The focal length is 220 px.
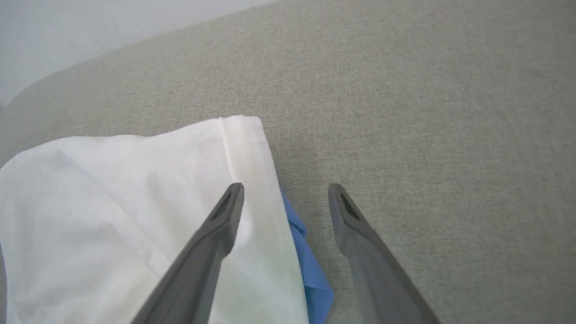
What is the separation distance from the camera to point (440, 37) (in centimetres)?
20.5

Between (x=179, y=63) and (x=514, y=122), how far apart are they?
0.350 m

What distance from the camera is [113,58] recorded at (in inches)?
15.09

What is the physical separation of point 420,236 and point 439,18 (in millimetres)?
223

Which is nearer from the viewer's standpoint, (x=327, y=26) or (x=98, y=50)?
(x=327, y=26)

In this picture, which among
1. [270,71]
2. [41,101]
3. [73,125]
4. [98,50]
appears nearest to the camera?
[270,71]

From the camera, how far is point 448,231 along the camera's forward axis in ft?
0.430

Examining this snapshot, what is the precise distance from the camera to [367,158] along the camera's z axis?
162mm

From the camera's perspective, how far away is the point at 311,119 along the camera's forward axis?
7.47 inches

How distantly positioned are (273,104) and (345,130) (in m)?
0.073

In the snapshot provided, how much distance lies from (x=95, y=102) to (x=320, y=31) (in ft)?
1.030

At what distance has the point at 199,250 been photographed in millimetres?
71

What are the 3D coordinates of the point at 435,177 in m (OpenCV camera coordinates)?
(0.100, 0.011, 0.146)

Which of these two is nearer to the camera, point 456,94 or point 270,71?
point 456,94

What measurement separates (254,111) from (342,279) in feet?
0.508

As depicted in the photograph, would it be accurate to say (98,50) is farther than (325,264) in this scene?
Yes

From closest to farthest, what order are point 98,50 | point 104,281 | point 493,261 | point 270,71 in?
point 493,261 → point 104,281 → point 270,71 → point 98,50

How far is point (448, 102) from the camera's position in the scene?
0.167 meters

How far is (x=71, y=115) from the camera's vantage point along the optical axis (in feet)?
0.993

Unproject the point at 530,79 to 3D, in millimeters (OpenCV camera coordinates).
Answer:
(192, -64, 162)

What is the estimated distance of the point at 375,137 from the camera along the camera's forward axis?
0.168 meters

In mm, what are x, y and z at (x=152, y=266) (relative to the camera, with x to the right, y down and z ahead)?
(-87, 69, 144)

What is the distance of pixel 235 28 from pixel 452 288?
1.183 ft
